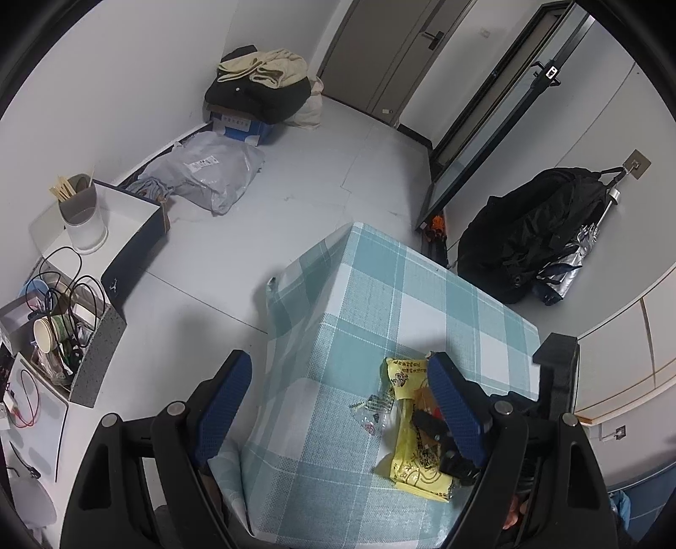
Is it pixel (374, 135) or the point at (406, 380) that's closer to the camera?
The point at (406, 380)
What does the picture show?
A gripper with blue pads reaches over a table with a teal and white checked cloth and yellow packaging on it, in a room with a black bag on the wall and boxes of odds and ends on the left.
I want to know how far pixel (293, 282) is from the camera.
Roughly 0.4 metres
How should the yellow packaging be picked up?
Gently, without crushing it.
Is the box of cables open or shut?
The box of cables is open.
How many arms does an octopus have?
An octopus has eight arms.
